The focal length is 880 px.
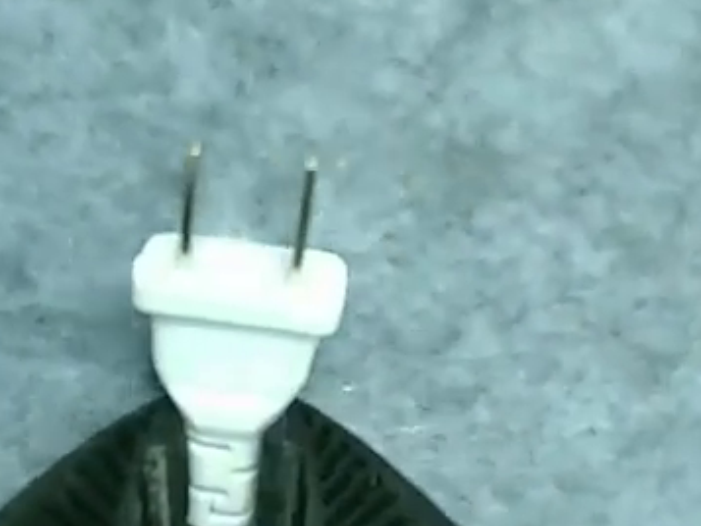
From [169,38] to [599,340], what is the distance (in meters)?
0.083

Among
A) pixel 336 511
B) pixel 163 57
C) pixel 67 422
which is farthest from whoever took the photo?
pixel 67 422

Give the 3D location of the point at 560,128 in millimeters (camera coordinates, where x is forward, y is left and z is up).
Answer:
(134, -31, 20)

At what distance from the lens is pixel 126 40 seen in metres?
0.125

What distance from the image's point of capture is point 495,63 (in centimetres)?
13.0

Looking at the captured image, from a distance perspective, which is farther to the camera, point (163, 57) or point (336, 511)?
point (163, 57)

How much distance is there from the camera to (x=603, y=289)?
144 millimetres

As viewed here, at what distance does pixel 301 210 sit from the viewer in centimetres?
13.5

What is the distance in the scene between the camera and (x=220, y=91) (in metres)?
0.129

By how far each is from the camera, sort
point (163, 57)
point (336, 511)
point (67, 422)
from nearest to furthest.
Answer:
point (336, 511) < point (163, 57) < point (67, 422)

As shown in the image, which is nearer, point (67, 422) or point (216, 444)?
point (216, 444)

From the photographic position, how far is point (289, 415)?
0.126 metres

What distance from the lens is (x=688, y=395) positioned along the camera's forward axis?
0.502 feet

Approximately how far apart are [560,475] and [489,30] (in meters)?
0.078

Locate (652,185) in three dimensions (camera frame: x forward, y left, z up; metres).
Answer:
(0.139, -0.046, 0.012)

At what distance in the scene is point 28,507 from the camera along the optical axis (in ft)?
0.326

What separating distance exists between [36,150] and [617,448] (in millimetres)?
108

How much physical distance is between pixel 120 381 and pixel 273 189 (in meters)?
0.042

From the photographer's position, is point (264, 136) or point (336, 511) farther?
point (264, 136)

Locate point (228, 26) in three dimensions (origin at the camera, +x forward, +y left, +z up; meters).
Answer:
(0.126, 0.017, 0.034)

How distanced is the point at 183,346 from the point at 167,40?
4.4 cm

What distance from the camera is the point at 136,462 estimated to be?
0.361 ft
